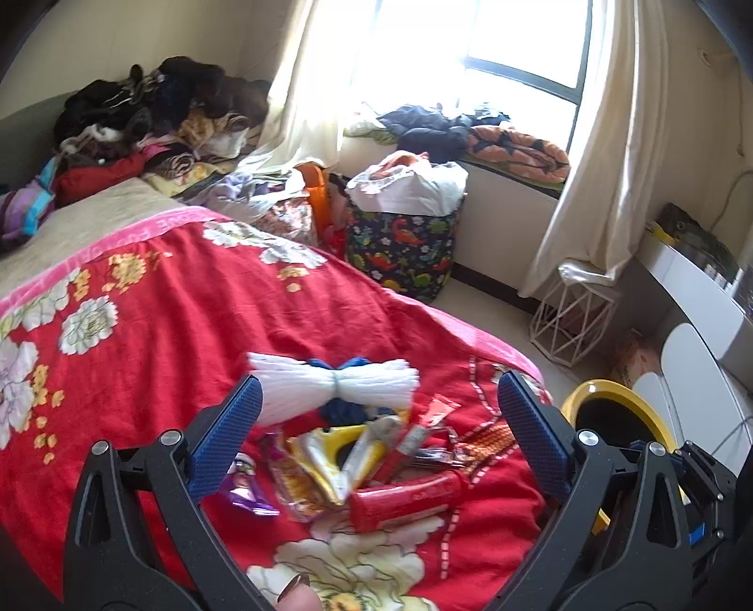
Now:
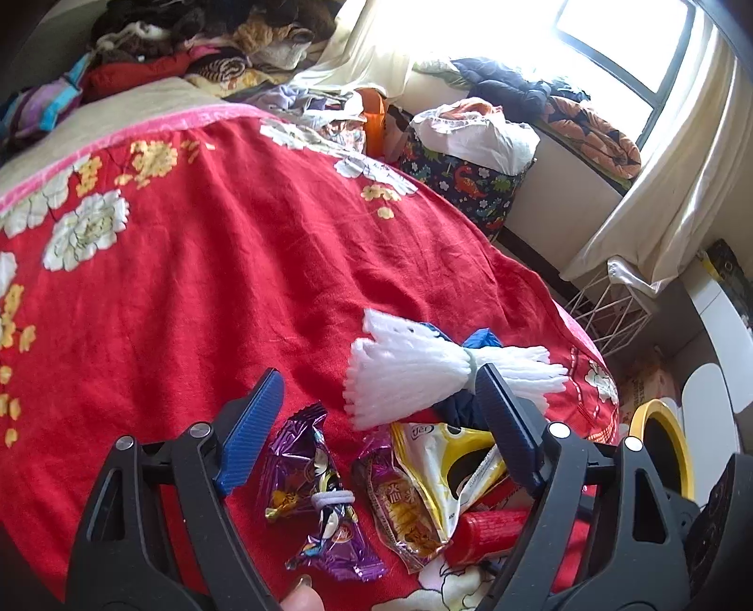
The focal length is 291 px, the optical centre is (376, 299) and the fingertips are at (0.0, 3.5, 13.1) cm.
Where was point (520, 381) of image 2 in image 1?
[374, 385]
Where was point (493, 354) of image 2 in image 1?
[355, 370]
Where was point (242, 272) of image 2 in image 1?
[192, 345]
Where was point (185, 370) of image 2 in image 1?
[163, 404]
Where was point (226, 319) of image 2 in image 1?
[185, 373]
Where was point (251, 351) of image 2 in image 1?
[199, 389]
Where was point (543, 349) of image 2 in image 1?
[402, 361]
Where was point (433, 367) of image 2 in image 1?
[298, 382]
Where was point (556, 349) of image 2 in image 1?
[453, 362]
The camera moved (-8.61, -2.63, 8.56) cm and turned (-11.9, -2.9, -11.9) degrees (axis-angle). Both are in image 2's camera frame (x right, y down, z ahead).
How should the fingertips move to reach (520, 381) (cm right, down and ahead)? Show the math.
Same point in image 1: (374, 385)
Lens distortion: too large to triangulate
Estimated depth ~ 15.1 cm
Right of the camera ~ 8.5 cm
Down from the camera ~ 4.8 cm
Offset = (right, down, depth) - fingertips = (8.5, 4.8, 15.1) - (0.0, 3.5, 13.1) = (8.5, 1.3, 2.0) cm
Between the fingers? no
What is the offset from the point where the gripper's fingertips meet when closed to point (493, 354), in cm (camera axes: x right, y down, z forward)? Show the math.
Same point in image 1: (355, 370)
Lens distortion: too large to triangulate
Estimated depth ~ 16.4 cm
Right of the camera ~ 7.1 cm
Down from the camera ~ 3.3 cm
Offset = (right, down, depth) - fingertips = (7.1, 3.3, 16.4) - (0.0, 3.5, 13.1) = (7.1, -0.2, 3.3) cm
Between the fingers? no
